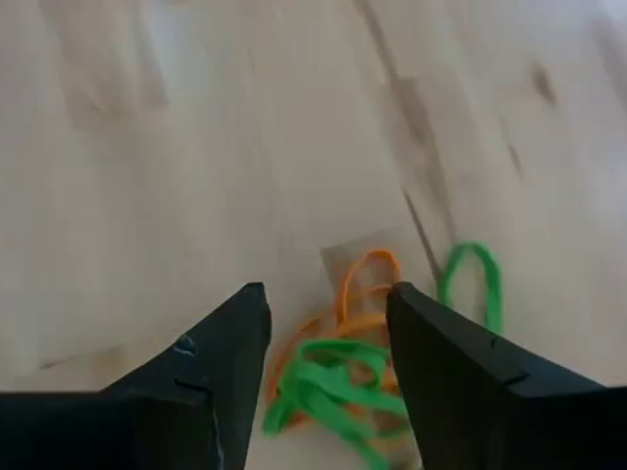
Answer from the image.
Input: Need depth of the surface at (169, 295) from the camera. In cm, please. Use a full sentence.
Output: The range from the camera to the surface at (169, 295) is 17.1 centimetres.
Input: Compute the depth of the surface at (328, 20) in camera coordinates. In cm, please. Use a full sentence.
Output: From the lens, the surface at (328, 20) is about 19.9 centimetres away.
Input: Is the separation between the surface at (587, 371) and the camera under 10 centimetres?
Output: nope
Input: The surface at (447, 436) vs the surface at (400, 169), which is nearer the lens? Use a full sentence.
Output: Weighing the surface at (447, 436) against the surface at (400, 169) for camera distance, the nearer is the surface at (447, 436).
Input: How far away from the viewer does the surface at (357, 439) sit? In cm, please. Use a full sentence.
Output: Looking through the camera, the surface at (357, 439) is about 16.5 centimetres away.
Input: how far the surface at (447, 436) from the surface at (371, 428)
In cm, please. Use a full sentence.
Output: The straight-line distance between the surface at (447, 436) and the surface at (371, 428) is 10.0 centimetres.
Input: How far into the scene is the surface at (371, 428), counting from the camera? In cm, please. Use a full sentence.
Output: The camera's distance to the surface at (371, 428) comes out to 16.9 centimetres.
